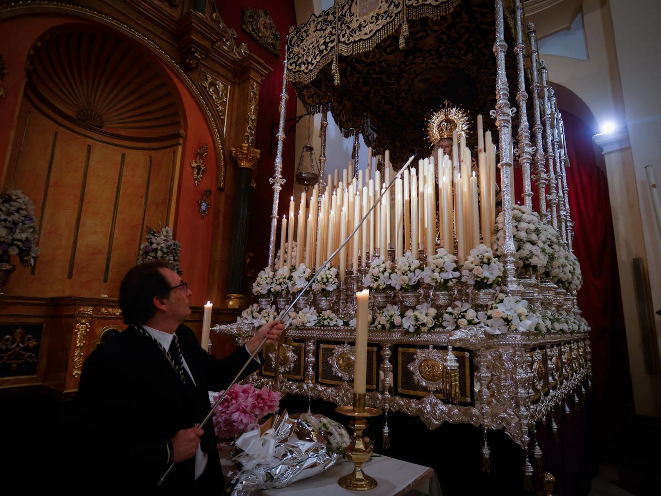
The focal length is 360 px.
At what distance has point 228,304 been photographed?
4.55 metres

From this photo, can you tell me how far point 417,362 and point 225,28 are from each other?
17.5 feet

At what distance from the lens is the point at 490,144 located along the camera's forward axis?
259 centimetres

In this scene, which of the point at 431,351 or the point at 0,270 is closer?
the point at 431,351

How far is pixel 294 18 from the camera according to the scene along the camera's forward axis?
6.92 meters

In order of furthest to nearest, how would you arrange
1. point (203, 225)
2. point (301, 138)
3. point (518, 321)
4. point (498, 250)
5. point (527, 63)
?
point (301, 138), point (203, 225), point (527, 63), point (498, 250), point (518, 321)

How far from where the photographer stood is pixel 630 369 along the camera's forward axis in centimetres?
441

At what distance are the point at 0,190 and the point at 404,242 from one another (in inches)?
138

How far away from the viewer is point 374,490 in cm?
119

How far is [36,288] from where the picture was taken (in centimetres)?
390

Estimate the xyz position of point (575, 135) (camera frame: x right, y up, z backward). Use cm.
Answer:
(392, 180, -580)

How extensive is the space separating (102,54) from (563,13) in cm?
659

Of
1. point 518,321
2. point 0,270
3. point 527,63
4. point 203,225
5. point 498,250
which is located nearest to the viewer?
point 518,321

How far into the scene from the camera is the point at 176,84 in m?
4.53

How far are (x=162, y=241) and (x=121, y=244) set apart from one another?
928 mm

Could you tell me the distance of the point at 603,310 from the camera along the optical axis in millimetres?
4949

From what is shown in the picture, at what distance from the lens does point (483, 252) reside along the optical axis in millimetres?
2121

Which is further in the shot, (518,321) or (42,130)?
(42,130)

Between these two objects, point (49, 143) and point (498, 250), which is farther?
point (49, 143)

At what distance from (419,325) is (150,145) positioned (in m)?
4.40

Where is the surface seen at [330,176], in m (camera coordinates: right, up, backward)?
(0.00, 0.71, -3.57)

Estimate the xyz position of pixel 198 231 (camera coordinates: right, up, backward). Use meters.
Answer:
(-1.68, 0.21, -4.62)

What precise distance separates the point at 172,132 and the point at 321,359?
3690mm
